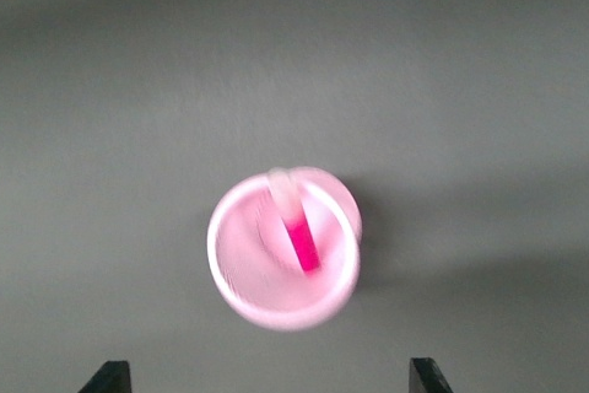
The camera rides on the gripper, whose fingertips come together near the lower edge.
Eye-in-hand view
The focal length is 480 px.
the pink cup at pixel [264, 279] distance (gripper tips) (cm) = 17.0
